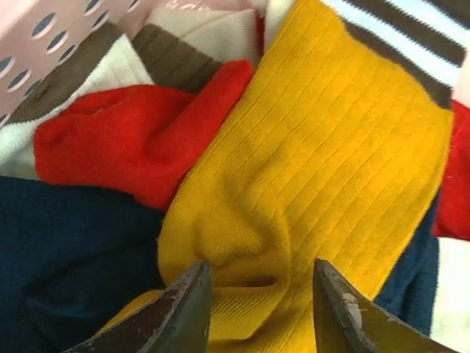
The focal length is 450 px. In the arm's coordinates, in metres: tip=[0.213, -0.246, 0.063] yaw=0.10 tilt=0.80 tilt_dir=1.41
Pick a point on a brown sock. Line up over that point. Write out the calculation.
Brown sock: pixel (180, 69)
Going straight down, the gripper lands at: (258, 266)
Error right in the picture ≈ -0.022 m
Error up in the picture ≈ 0.067 m
Picture right, in the arm's axes = (cos(yaw), sin(yaw)) = (cos(0.10), sin(0.10)) = (0.995, 0.100)
Picture up, in the arm's axes = (-sin(yaw), cos(yaw)) = (-0.100, 0.995)
Move = error right * picture right + error up * picture up = -0.022 * (0.995, 0.100) + 0.067 * (-0.100, 0.995) = (-0.029, 0.064) m
Goal = tip + move = (0.213, -0.246) + (-0.029, 0.064) = (0.184, -0.182) m
Distance to move = sqrt((-0.029)^2 + 0.064^2) = 0.070 m
Lined up already (within 0.02 m)? 0.070 >= 0.02, so no
